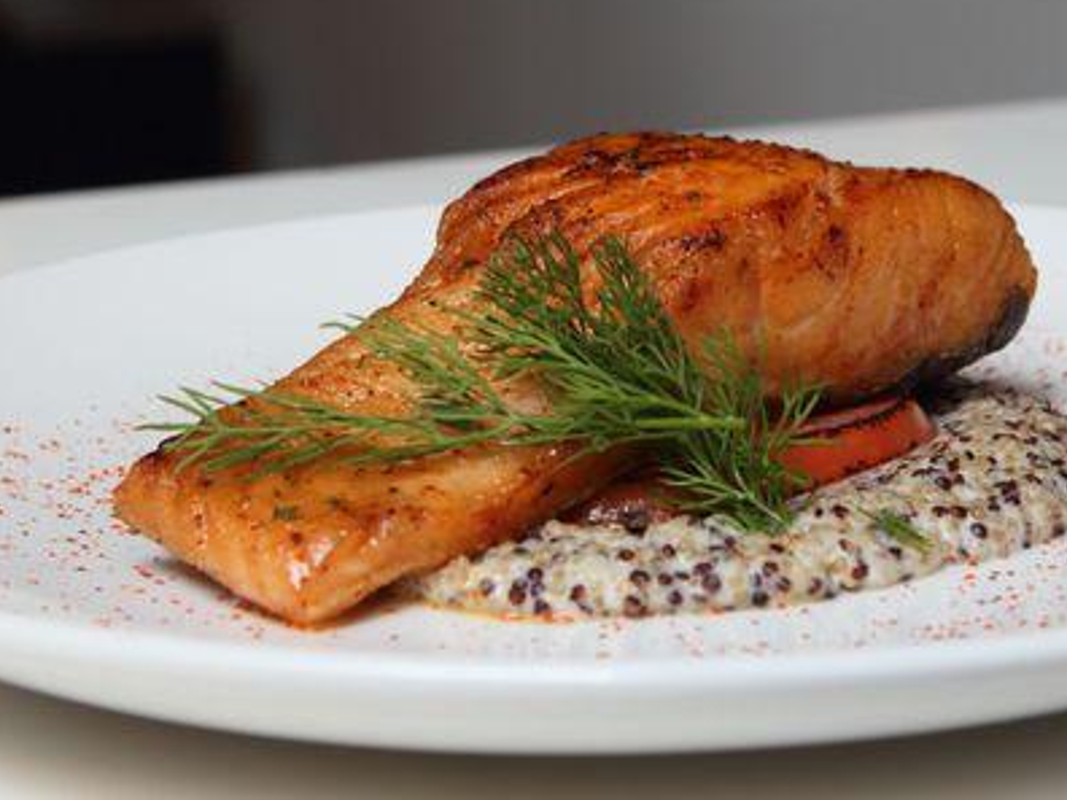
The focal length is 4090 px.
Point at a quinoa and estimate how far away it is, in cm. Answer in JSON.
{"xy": [828, 531], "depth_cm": 59.6}
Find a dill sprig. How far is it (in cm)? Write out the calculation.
Pixel: (556, 356)
Edge pixels: (168, 400), (815, 389)
Apparent size = sqrt((815 - 168)^2 + (400 - 389)^2) = 647 px
Actual size ≈ 9.7 cm
Distance from the camera = focal length * actual size / apparent size = 4090 * 9.7 / 647 = 61.3 cm
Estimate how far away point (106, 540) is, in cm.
62.5
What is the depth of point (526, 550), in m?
0.598
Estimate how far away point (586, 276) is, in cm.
62.1
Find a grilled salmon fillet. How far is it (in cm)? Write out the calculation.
Pixel: (707, 265)
Edge pixels: (157, 540), (982, 192)
Apparent size = sqrt((982 - 157)^2 + (540 - 192)^2) = 895 px
Actual size ≈ 13.8 cm
Distance from the camera = focal length * actual size / apparent size = 4090 * 13.8 / 895 = 63.1 cm
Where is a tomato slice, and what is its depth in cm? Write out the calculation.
Pixel: (806, 459)
Edge pixels: (561, 518), (928, 418)
Apparent size = sqrt((928 - 561)^2 + (518 - 418)^2) = 380 px
Actual size ≈ 6.0 cm
Distance from the camera = focal length * actual size / apparent size = 4090 * 6.0 / 380 = 64.6 cm
